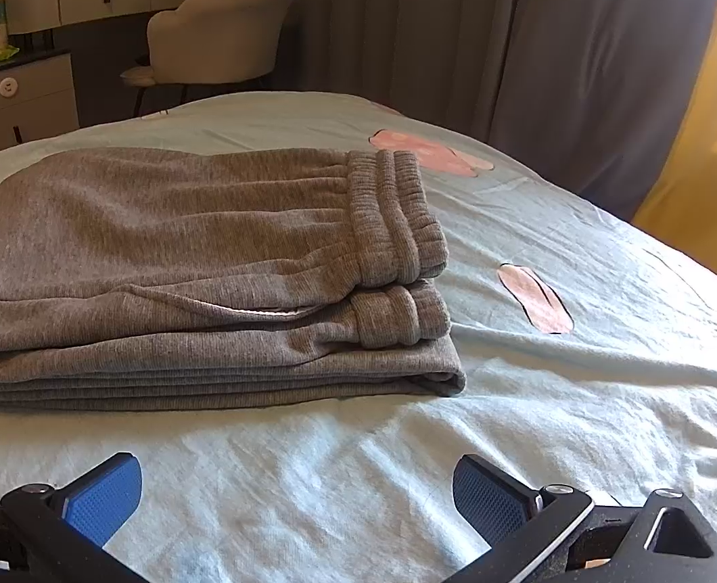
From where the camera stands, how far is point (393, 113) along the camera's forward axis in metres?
0.80

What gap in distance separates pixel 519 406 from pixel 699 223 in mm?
1132

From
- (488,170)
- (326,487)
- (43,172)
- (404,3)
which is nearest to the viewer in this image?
(326,487)

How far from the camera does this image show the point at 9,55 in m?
1.15

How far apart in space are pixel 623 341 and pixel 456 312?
144 mm

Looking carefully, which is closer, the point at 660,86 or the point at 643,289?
the point at 643,289

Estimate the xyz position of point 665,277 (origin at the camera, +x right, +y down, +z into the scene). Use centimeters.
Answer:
(33.5, -2.3, 47.8)

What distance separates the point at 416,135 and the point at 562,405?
488 mm

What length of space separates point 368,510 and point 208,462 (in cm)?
8.2

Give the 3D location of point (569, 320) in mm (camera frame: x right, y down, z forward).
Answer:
(169, 20, 380)

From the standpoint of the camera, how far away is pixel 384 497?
22.7 cm

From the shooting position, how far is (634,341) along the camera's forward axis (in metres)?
0.37

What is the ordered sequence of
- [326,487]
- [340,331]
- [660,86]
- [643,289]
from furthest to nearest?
[660,86]
[643,289]
[340,331]
[326,487]

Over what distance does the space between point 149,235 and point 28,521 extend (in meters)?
0.25

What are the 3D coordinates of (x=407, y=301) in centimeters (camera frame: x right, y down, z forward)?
(2.7, 0.5, 28.3)

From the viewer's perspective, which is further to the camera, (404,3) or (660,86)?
(404,3)

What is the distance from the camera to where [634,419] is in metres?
0.30

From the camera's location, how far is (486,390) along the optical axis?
0.30m

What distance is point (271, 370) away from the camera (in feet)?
0.83

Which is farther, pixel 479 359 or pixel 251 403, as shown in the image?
pixel 479 359

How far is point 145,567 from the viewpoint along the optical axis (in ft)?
0.59

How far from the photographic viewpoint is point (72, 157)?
334 millimetres

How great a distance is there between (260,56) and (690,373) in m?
1.53
